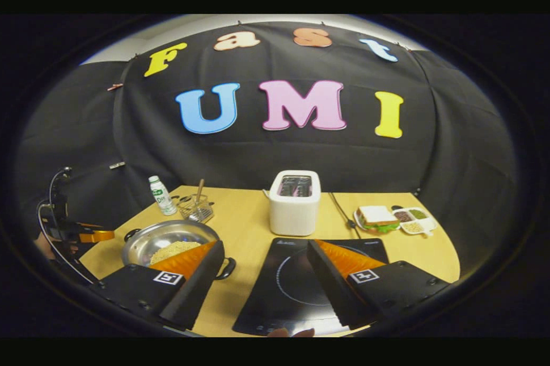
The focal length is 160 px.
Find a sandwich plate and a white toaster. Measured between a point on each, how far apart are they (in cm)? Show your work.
Sandwich plate: pixel (375, 218), depth ≈ 35.3 cm
White toaster: pixel (294, 202), depth ≈ 33.6 cm
Gap across the image ≈ 25.2 cm
Depth gap = 35.3 - 33.6 = 1.7 cm
Straight-line distance = √(gap across the image² + depth gap²) = √(25.2² + 1.7²) = 25.3 cm
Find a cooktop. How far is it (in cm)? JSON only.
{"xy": [291, 282], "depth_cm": 23.6}
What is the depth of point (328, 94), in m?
0.522
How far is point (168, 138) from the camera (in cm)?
68.1
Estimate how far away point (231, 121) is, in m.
0.693
